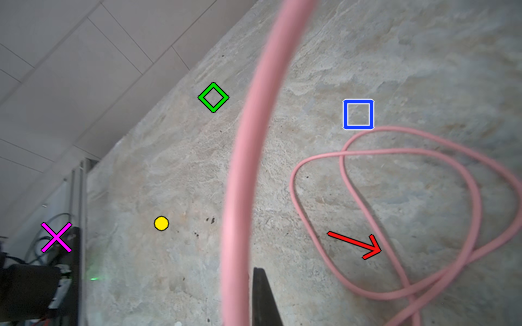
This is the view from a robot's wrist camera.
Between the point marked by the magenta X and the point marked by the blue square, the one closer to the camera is the point marked by the blue square.
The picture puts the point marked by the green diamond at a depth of 34.4 cm.
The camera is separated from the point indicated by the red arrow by 14.3 cm.
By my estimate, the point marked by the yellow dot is 26.0 cm from the camera.
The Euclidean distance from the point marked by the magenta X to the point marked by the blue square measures 55.5 cm.
